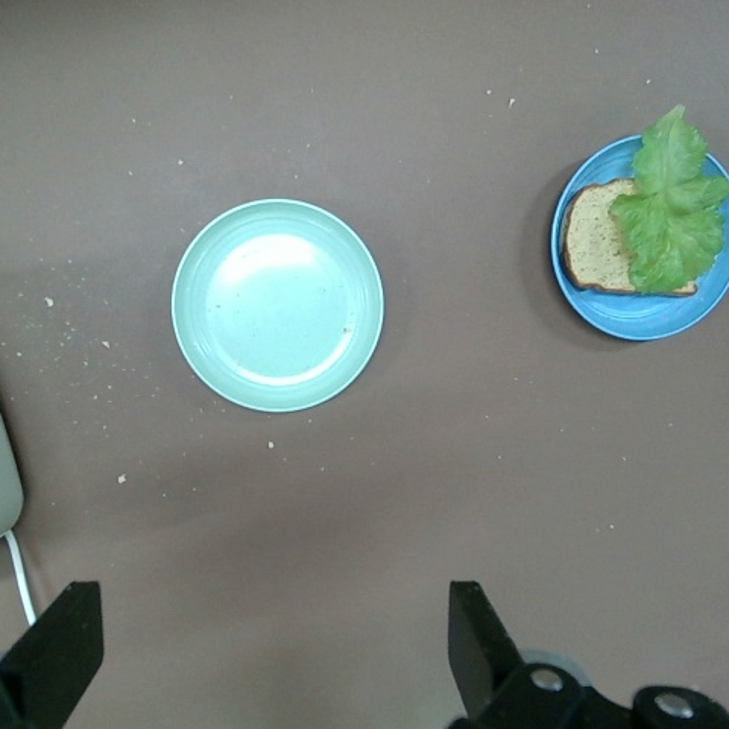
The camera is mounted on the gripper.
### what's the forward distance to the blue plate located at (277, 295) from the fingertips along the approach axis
16.3 inches

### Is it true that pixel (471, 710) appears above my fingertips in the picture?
no

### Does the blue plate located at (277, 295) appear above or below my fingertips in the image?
above

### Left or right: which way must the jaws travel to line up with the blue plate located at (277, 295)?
left

